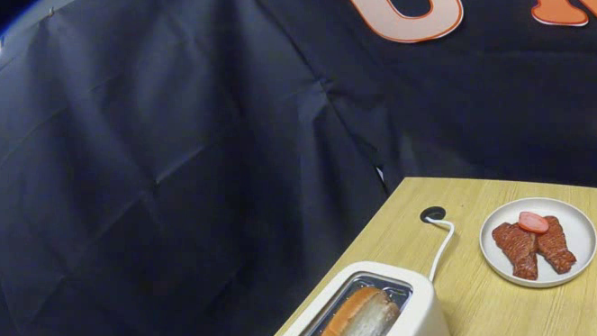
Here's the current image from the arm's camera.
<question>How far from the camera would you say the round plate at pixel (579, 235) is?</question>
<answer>30.4 centimeters.</answer>
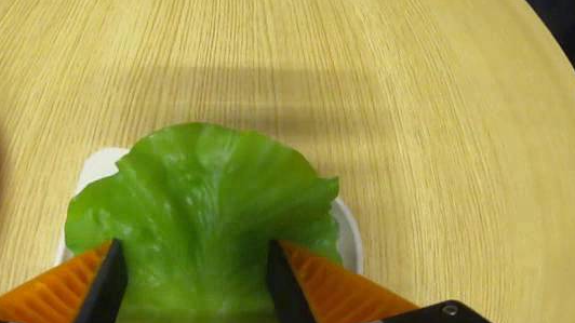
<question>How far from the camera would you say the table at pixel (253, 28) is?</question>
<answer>23.6 centimeters.</answer>
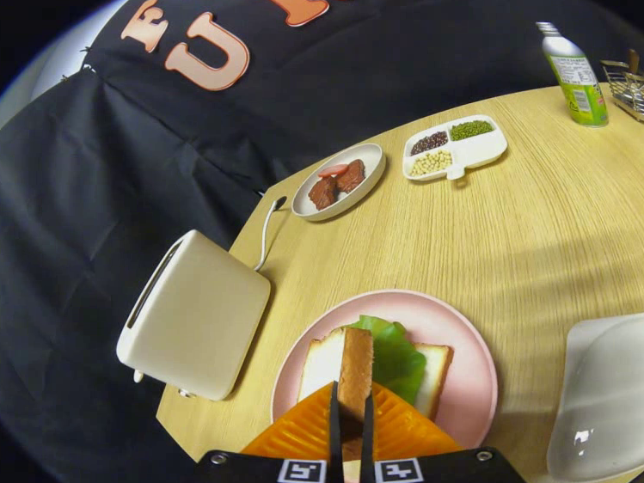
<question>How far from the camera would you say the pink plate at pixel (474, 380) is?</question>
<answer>14.9 centimeters.</answer>
